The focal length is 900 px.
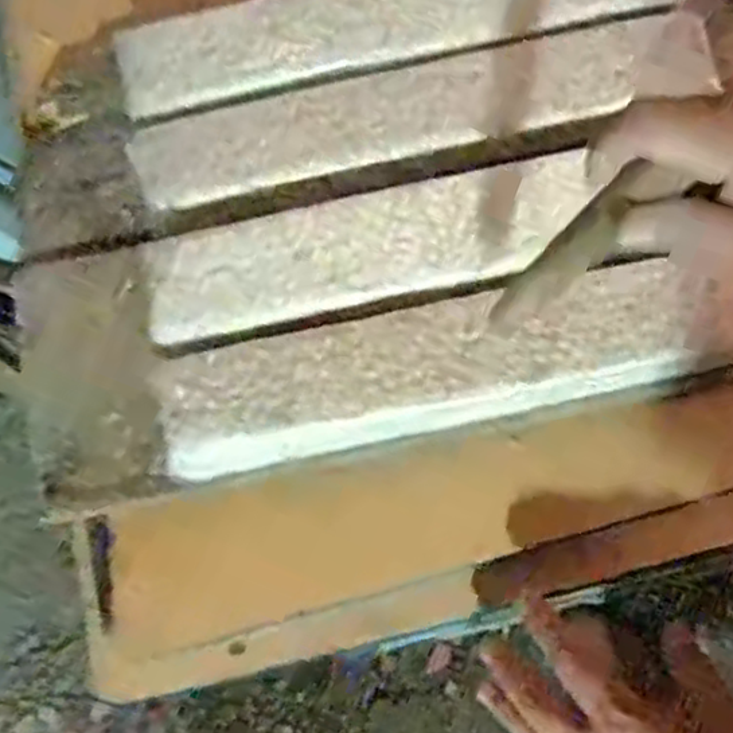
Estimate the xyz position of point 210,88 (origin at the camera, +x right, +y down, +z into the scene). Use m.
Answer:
(-0.095, -0.177, 0.599)

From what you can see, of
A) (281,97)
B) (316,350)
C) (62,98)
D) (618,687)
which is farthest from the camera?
(62,98)

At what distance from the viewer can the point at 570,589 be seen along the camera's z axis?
1.644 ft

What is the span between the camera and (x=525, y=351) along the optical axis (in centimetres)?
49.7

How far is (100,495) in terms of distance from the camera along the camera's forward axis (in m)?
0.556

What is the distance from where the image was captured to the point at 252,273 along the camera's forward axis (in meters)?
0.538

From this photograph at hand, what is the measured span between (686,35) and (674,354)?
0.762ft

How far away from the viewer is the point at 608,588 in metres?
0.502

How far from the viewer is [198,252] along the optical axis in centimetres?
54.3

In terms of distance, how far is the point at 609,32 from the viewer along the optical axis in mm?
566

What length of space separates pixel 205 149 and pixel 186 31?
0.091 m

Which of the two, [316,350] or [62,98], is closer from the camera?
[316,350]

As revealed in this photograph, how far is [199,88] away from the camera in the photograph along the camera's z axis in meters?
0.600

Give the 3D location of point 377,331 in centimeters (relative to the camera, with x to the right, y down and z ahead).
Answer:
(0.9, -2.0, 51.9)

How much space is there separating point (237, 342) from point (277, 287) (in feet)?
0.128

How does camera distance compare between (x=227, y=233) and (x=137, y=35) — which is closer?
(x=227, y=233)

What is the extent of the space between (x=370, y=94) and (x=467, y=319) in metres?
0.170

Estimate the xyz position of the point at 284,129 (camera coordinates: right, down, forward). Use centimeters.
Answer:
(-4.7, -14.9, 58.4)

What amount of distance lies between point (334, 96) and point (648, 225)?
0.914 ft

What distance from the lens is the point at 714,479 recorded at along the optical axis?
1.714 ft

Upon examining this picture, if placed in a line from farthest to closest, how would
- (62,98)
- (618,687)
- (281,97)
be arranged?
(62,98) → (281,97) → (618,687)

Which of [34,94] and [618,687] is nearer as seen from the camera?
[618,687]

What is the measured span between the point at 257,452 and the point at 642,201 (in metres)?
0.260
